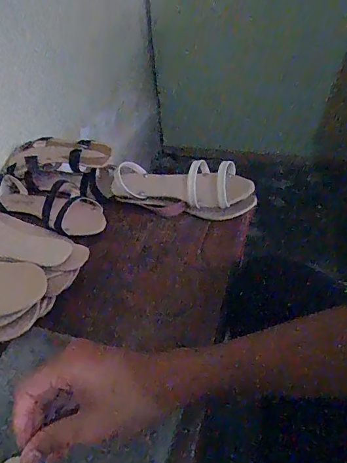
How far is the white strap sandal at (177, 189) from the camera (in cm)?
60.8
